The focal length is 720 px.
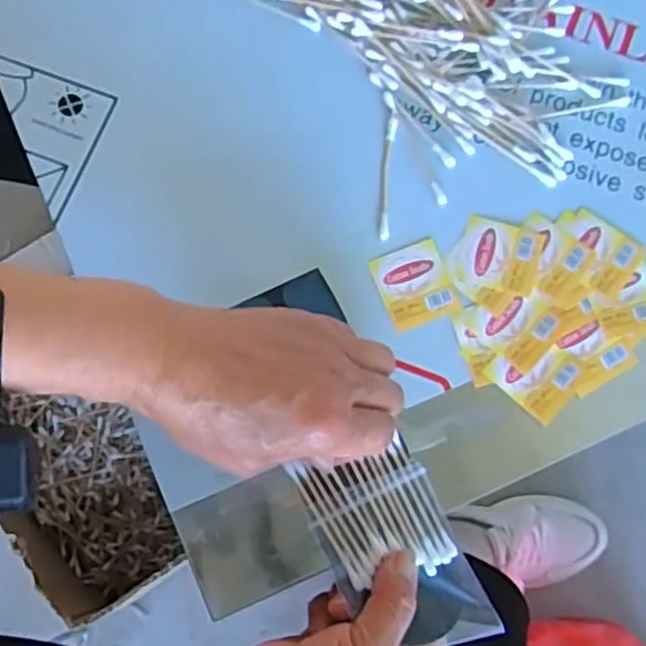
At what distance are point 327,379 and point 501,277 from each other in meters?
0.136

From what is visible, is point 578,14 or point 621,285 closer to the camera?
point 621,285

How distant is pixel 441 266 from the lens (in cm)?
40.1

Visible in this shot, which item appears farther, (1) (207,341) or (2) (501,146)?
(2) (501,146)

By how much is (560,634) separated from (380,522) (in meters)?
0.476

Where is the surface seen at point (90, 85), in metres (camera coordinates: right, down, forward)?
(-0.135, -0.137, 0.417)

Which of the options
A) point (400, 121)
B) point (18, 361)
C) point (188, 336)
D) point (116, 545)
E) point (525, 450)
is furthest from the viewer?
point (116, 545)

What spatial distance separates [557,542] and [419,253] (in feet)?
1.587

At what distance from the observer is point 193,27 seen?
0.432m

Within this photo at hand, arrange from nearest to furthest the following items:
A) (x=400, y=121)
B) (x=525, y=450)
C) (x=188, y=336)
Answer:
(x=188, y=336)
(x=525, y=450)
(x=400, y=121)

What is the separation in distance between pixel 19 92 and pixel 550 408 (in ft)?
1.137

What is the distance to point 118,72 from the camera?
421 millimetres

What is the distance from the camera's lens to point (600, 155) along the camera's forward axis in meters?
0.424

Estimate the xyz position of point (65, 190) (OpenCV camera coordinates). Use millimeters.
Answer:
(-145, -75, 402)

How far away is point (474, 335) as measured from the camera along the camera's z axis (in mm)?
392

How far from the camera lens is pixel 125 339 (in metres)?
0.289

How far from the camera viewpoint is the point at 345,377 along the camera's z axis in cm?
32.7

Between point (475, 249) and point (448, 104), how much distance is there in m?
0.087

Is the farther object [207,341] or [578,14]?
[578,14]

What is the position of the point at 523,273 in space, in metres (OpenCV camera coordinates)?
(0.110, -0.027, 0.401)

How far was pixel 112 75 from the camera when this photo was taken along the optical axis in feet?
1.374

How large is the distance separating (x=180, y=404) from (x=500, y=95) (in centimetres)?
26.6

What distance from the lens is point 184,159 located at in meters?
0.414
